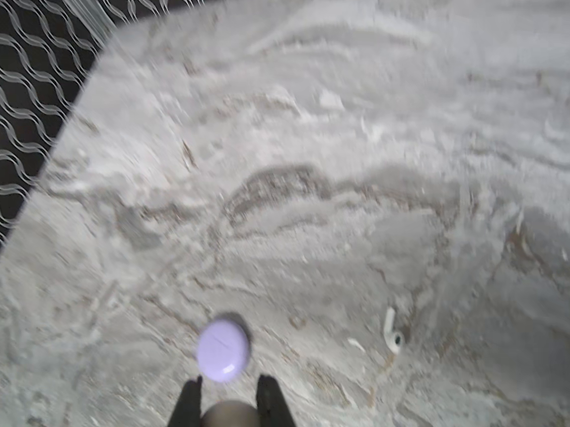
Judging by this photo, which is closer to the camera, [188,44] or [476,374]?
[476,374]

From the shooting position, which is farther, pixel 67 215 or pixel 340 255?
pixel 67 215

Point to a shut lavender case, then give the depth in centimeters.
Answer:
(223,351), 28.8 centimeters

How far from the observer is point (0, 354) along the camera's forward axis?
370 mm

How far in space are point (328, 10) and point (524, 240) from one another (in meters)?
0.35

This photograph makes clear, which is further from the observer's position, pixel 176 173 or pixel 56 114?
pixel 56 114

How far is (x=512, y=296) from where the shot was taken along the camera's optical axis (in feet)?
0.91

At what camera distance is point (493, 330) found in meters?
0.27

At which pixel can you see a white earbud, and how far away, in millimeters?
[391,335], 281 millimeters

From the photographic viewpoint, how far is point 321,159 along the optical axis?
0.37 metres

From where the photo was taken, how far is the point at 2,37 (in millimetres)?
486

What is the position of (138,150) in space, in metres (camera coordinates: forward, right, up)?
(0.454, -0.215, 0.087)

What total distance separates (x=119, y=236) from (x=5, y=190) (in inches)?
11.78

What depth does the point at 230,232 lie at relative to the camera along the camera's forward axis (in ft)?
1.18

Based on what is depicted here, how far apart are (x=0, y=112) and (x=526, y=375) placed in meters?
0.73

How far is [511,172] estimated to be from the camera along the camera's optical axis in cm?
31.4

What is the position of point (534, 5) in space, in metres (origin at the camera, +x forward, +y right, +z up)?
(0.378, 0.244, 0.196)

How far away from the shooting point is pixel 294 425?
7.6 centimetres

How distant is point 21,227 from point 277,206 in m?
0.41
